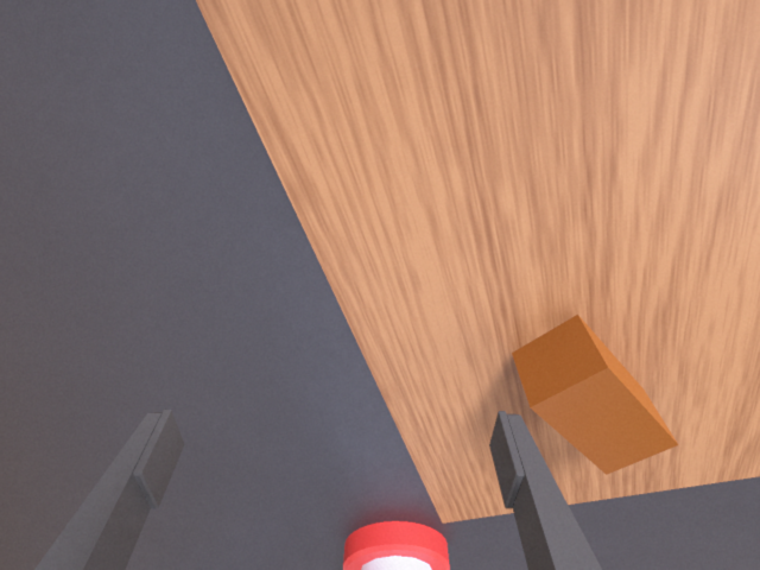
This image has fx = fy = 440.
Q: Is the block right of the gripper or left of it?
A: Easy: right.
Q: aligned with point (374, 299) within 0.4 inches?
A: no
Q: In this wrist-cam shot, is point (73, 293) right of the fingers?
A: no
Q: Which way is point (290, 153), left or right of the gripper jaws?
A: From what I can see, left.
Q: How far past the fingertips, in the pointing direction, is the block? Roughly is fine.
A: Still 2 inches.
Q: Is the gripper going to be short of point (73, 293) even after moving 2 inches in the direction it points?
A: yes
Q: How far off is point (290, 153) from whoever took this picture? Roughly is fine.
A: Estimated at 7 inches.
